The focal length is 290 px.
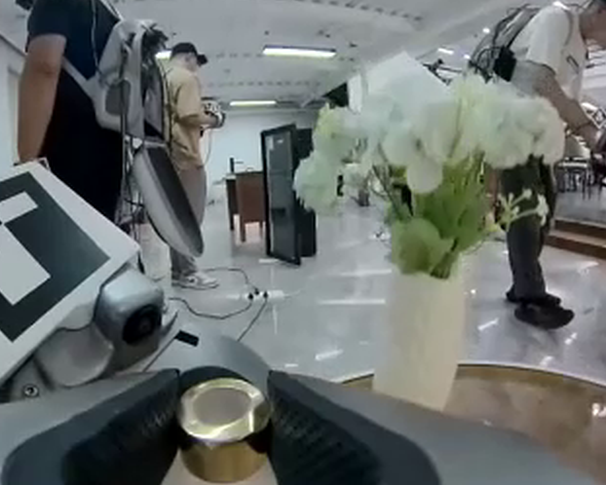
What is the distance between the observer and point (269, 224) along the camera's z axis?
7.995 ft

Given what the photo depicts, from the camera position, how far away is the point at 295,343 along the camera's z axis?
132.0 centimetres

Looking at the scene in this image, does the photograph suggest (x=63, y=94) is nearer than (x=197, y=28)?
Yes

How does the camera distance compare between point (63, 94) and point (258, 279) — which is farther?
point (258, 279)

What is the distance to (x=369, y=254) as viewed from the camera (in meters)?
2.577

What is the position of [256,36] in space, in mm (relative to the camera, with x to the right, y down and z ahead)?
(-574, -3148, 3844)

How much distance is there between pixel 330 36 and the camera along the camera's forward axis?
13.451 ft

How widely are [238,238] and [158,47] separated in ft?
8.630

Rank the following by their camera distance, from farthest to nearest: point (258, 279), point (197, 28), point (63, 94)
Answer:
point (197, 28) > point (258, 279) > point (63, 94)

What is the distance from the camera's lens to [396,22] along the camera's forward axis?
365.4 centimetres

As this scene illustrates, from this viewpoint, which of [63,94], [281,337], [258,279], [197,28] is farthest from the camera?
[197,28]

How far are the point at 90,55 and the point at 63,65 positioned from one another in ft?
0.290

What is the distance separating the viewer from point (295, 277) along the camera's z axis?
6.857 feet

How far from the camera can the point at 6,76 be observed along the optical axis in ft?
6.587

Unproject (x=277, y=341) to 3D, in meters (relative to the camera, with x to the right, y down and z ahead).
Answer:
(-0.106, 0.460, 1.330)

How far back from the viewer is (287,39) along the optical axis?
13.325 ft

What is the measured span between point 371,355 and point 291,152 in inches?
58.12

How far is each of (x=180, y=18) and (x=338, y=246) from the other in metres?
3.401

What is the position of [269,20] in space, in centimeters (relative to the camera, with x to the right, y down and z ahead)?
(-30.9, -301.2, 337.9)

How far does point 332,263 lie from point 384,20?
3633mm

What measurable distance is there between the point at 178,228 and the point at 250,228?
2650 mm

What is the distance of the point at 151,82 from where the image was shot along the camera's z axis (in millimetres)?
853
